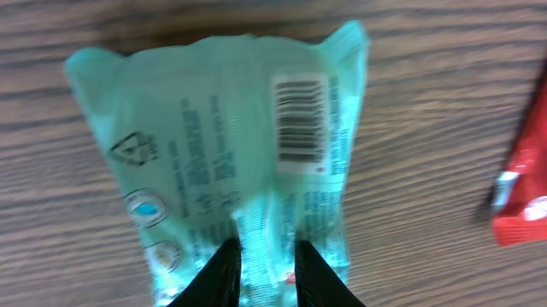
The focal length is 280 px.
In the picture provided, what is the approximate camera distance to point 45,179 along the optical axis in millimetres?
98

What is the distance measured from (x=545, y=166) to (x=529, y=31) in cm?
5.3

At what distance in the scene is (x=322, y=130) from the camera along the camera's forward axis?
8.9cm

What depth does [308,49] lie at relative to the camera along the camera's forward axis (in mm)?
85

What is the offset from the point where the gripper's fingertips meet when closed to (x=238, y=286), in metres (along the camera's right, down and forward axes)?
(-0.010, 0.010, -0.003)

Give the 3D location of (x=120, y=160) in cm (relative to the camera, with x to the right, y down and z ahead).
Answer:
(-4.5, 0.3, 8.3)

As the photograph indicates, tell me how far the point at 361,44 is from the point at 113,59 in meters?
0.077

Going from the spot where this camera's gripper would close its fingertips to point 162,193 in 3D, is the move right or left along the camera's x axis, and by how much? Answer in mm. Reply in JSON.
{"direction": "left", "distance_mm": 34}

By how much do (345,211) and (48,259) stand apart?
12.5 cm

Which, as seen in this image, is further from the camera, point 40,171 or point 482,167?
point 482,167

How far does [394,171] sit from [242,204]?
0.211 ft

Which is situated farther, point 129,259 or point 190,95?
point 129,259

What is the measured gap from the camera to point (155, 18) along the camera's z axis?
3.19 inches

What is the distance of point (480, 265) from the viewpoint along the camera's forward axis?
144 millimetres

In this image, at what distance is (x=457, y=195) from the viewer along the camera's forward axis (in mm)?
122

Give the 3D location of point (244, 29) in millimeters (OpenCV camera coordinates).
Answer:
(-8, -38, 85)

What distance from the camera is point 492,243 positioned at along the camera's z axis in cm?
13.8

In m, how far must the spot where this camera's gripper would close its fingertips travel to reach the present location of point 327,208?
0.025

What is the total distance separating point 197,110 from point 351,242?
0.092 meters

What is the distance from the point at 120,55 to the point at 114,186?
4.7 cm

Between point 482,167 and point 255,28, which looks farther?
point 482,167

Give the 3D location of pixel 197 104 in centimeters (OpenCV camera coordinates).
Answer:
(-2.1, -1.4, 8.1)

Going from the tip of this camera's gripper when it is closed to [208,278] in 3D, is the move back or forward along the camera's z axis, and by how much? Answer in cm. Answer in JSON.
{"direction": "back", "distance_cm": 2.9}

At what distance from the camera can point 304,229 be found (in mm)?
98

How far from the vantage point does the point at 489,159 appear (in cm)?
11.6
